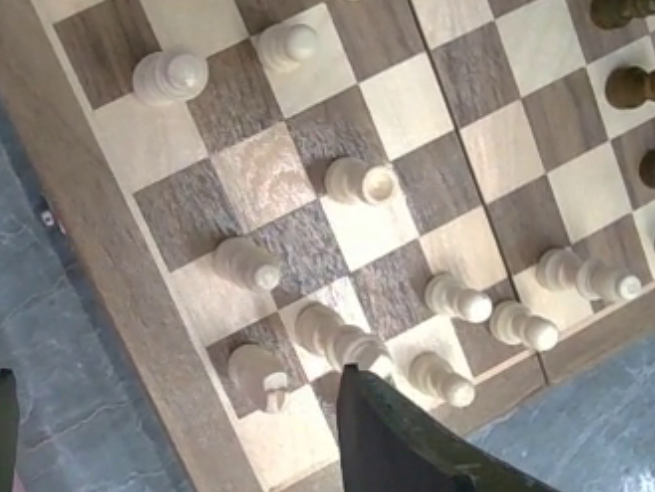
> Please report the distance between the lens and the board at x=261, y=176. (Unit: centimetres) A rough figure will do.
Depth: 31 cm.
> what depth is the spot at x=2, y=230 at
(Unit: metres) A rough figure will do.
0.30 m from the camera.
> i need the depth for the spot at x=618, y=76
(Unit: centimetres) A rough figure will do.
It's 35 cm away.
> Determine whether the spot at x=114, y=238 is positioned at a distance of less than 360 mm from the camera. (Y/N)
Y
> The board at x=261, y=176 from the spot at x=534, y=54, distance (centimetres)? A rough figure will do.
~11 cm
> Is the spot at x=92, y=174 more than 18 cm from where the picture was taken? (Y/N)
Y
